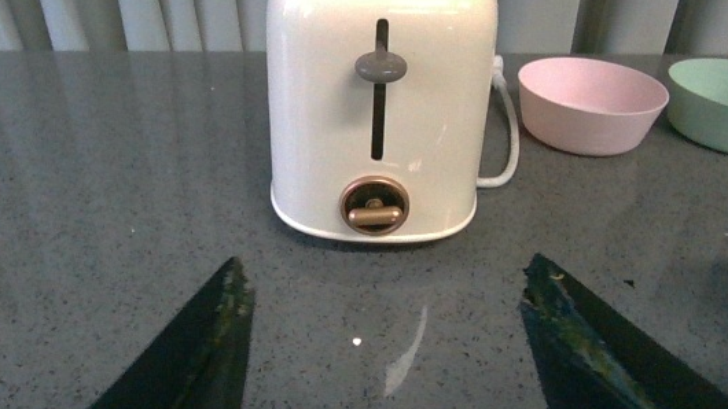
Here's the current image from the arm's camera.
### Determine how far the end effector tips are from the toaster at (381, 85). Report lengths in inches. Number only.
7.1

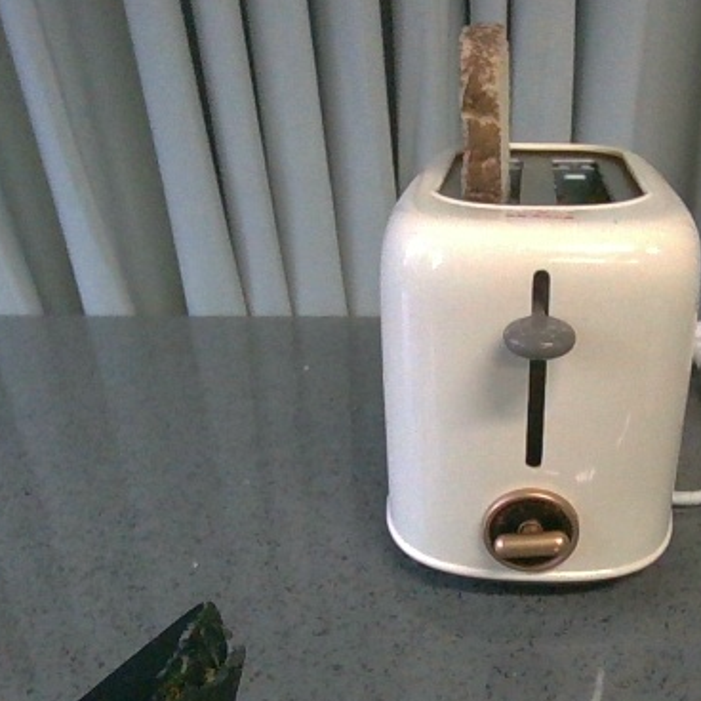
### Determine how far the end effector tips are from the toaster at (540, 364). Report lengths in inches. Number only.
7.1

